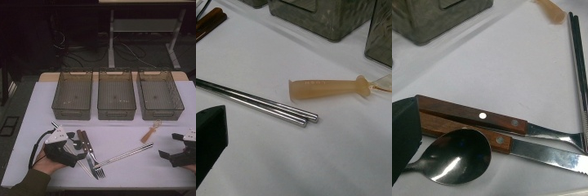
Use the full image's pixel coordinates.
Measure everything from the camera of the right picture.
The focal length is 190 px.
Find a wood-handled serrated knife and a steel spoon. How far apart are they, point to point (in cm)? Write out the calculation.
Wood-handled serrated knife: pixel (570, 160), depth ≈ 14.4 cm
Steel spoon: pixel (456, 157), depth ≈ 13.0 cm
Gap across the image ≈ 8.5 cm
Depth gap = 14.4 - 13.0 = 1.4 cm
Straight-line distance = √(gap across the image² + depth gap²) = √(8.5² + 1.4²) = 8.6 cm
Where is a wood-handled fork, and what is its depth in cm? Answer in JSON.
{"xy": [473, 115], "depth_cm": 15.5}
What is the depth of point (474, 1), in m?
0.255
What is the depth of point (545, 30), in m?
0.272
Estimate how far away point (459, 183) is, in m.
0.123
